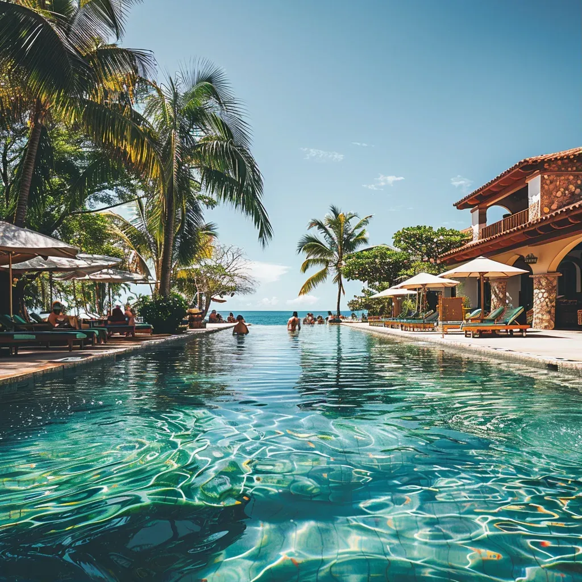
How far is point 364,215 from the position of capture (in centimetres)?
3541

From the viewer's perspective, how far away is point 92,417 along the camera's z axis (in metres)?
5.15

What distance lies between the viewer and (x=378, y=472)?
359cm

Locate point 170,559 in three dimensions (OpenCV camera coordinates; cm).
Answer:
(-60, 134, 236)

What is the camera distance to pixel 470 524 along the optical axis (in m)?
2.76

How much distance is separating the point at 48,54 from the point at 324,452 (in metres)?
8.90

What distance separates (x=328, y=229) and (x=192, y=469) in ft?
106

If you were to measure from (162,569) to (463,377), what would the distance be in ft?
21.6

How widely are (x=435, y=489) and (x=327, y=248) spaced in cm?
3163

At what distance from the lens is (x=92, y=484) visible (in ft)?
11.0

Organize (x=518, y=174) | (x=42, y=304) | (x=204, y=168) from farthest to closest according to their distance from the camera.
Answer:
(x=42, y=304)
(x=518, y=174)
(x=204, y=168)

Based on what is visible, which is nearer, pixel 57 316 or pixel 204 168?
pixel 57 316

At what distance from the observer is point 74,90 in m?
9.37

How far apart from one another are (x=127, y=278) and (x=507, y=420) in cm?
1406

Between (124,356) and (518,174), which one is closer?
(124,356)

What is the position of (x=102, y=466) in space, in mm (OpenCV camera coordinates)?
(-1479, 1376, 3713)

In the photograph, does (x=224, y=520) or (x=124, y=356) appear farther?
(x=124, y=356)

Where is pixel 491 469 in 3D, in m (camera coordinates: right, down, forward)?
(1.53, 1.36, 3.61)

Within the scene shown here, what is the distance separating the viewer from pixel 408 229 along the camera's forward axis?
91.0 ft

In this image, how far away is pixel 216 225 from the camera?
25578 millimetres

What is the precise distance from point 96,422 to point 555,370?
7220 mm

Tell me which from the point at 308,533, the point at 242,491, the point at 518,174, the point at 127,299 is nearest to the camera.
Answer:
the point at 308,533

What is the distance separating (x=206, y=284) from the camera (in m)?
36.8
